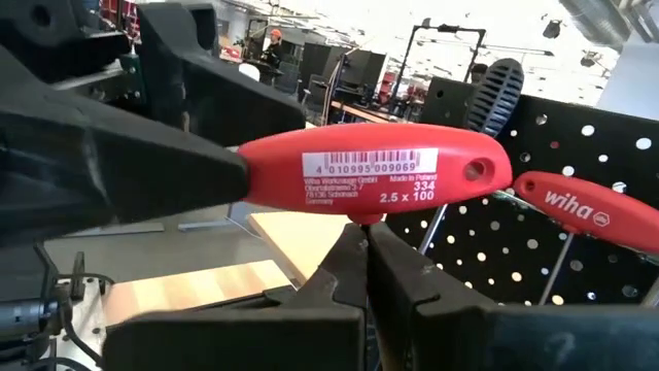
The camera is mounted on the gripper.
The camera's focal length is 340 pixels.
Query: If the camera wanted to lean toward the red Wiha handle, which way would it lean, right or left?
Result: right
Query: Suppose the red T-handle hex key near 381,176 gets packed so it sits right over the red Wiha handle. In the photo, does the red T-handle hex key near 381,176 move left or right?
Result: right
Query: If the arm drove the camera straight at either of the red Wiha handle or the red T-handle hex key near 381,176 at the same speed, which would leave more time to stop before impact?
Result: the red Wiha handle
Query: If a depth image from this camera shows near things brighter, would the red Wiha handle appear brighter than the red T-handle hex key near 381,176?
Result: no
